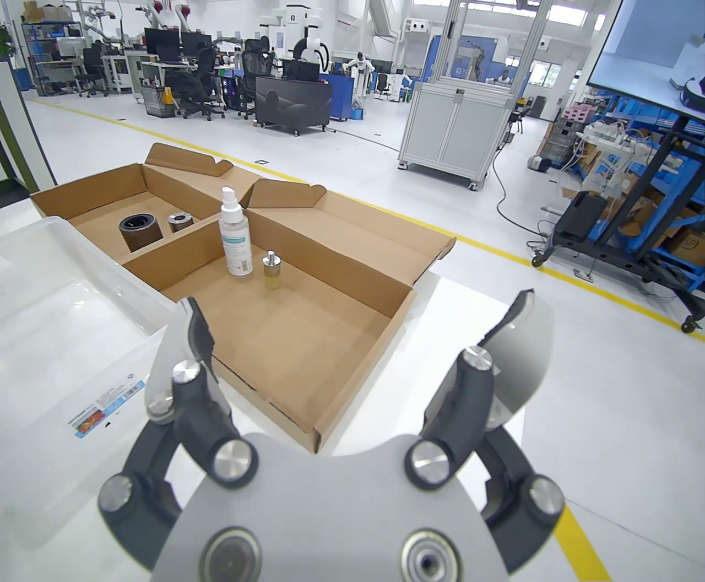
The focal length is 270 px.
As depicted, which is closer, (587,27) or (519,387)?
(519,387)

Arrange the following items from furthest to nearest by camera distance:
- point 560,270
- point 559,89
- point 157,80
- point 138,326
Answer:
point 559,89 > point 157,80 > point 560,270 > point 138,326

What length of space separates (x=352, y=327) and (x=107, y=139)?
12.578ft

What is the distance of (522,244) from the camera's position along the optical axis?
1.93 meters

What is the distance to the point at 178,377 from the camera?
0.263 feet

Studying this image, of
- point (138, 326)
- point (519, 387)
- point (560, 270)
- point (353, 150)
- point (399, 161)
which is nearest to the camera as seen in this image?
point (519, 387)

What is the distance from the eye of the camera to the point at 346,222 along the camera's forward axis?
583mm

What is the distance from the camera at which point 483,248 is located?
1824 mm

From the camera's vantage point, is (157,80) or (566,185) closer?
(566,185)

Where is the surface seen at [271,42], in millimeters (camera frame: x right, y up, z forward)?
(-957, 3422, 3588)

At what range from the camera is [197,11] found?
196.26 inches

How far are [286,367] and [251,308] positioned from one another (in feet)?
0.36

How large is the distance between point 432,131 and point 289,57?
2.27 m

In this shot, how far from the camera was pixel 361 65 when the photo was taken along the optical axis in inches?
203.39

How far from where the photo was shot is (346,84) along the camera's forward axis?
4.24 m

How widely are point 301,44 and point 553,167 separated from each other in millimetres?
4070

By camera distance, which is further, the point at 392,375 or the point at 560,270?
the point at 560,270

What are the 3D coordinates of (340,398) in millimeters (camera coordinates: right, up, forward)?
(1, -99, 221)

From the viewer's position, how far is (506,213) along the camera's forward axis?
2.32 metres

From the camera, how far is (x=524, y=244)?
1.93 meters

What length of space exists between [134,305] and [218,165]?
22.00 inches

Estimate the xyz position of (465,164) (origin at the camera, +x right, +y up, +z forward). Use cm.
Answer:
(131.5, 122.3, 267.2)

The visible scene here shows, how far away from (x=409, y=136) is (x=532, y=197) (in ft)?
4.95
